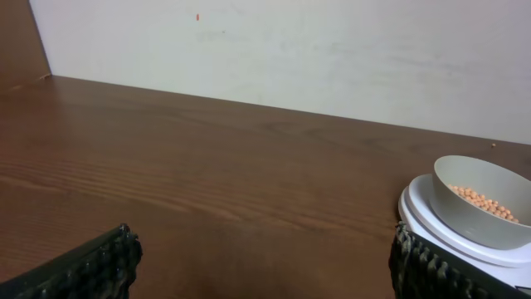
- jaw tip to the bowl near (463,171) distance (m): 0.347
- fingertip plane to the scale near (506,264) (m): 0.123
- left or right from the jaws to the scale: right
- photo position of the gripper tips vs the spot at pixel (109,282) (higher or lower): higher
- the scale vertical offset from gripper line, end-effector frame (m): down by 0.152
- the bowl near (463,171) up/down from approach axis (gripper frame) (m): down by 0.101
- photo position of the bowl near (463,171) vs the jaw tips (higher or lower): higher
